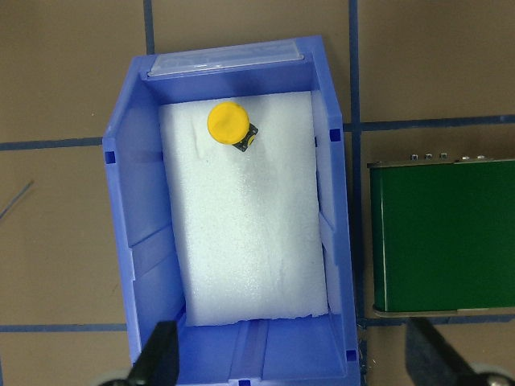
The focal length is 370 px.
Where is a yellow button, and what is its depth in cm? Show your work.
Position in the image: (228, 120)
Edges: (228, 101), (228, 144)
Size in the image = 144 − 101 = 43 px
Actual size ≈ 3.8 cm
Distance from the camera = focal length × actual size / size in the image = 370 × 3.8 / 43 = 32.7 cm
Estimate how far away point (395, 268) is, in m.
0.38
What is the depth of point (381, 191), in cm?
37.2
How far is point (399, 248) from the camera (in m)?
0.38
